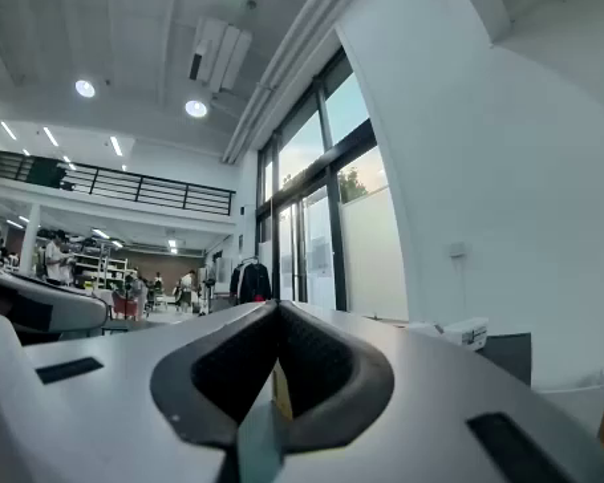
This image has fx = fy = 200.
Depth of pixel (230, 222) from the viewer in feet? Leave out the unit.

17.4

depth check: pixel (349, 151) vs pixel (286, 82), which is farther

pixel (286, 82)

Which of pixel (104, 89) and pixel (454, 128) is at the front, depth-wise?

pixel (454, 128)

